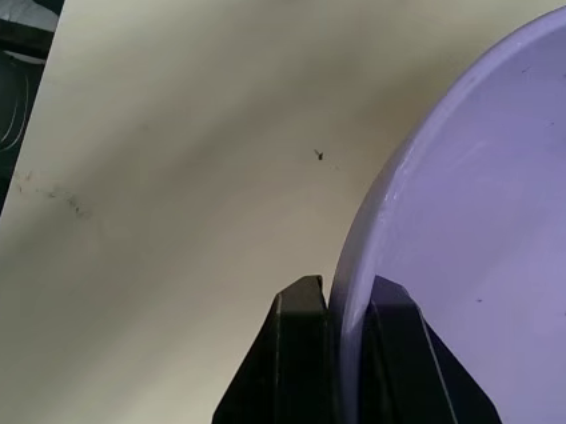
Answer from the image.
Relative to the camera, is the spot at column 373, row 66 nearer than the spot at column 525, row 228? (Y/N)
N
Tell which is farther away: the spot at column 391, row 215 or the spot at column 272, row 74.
the spot at column 272, row 74
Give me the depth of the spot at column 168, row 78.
about 260 mm
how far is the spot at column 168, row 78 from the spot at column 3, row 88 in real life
about 222 mm
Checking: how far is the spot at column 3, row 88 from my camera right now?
about 415 mm
